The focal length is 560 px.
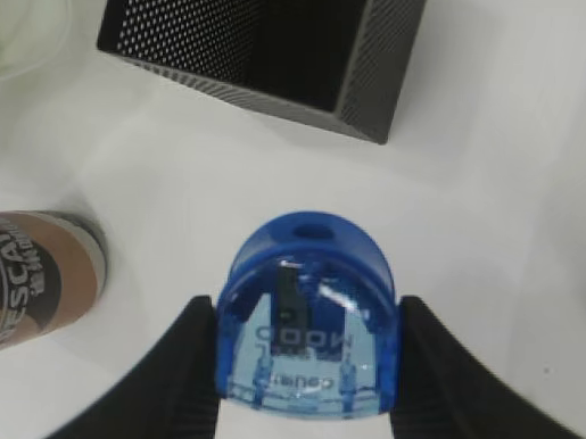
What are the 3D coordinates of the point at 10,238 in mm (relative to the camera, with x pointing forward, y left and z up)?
(232, 114, -7)

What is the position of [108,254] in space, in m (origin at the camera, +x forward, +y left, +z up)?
(0.283, 0.092, -0.017)

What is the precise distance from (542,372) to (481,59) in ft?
0.424

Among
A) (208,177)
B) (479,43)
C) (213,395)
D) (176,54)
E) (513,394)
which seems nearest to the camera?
(513,394)

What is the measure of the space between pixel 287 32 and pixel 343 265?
0.172m

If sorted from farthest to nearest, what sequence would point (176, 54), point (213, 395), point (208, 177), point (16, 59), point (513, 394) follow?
point (16, 59), point (208, 177), point (176, 54), point (213, 395), point (513, 394)

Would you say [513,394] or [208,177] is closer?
[513,394]

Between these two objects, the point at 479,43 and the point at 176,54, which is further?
the point at 479,43

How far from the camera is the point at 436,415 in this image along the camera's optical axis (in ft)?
0.270

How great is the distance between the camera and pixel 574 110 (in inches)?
8.54

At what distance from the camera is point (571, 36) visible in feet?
0.707

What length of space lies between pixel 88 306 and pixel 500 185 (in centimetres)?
19.7

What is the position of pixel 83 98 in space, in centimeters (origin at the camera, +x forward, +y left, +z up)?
(28.1, 10.5, 6.1)

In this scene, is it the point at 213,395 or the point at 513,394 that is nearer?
the point at 513,394

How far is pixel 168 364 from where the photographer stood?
90 millimetres

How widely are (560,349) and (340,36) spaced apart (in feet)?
0.518

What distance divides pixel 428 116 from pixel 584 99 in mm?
60

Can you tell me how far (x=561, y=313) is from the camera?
223mm

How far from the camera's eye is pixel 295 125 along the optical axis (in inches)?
9.87

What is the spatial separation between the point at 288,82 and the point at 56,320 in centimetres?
14.7

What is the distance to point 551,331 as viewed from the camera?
225mm

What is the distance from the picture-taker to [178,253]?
0.272 m

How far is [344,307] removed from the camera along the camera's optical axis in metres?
0.102
